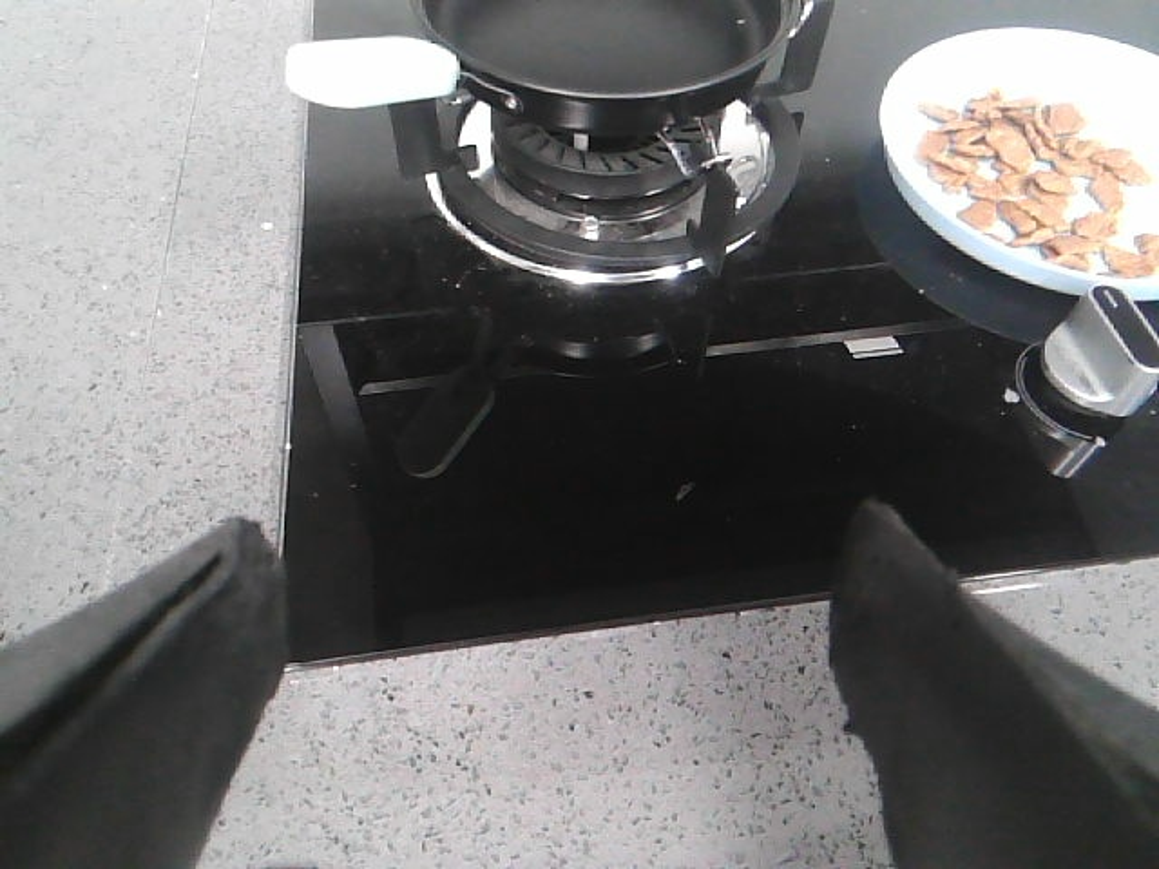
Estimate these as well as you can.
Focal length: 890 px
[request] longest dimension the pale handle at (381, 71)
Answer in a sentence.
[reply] The longest visible dimension of the pale handle at (381, 71) is 6.1 centimeters.
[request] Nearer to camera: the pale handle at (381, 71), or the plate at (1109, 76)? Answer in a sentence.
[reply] Of the plate at (1109, 76) and the pale handle at (381, 71), the one nearer the lens is the pale handle.
